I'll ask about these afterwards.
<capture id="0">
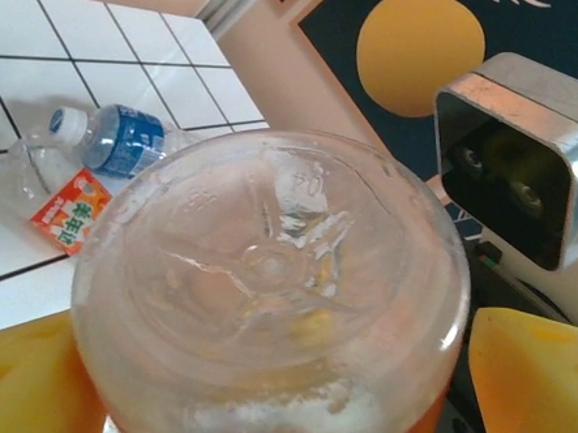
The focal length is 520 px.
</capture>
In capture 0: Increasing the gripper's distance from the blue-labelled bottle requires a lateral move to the right.
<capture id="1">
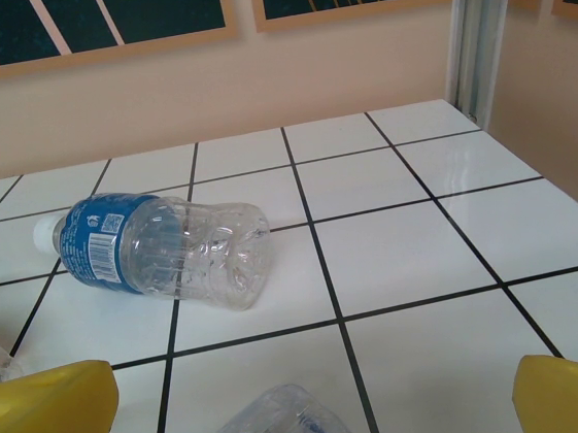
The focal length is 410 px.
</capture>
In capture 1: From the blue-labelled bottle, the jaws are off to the right as seen in the photo.
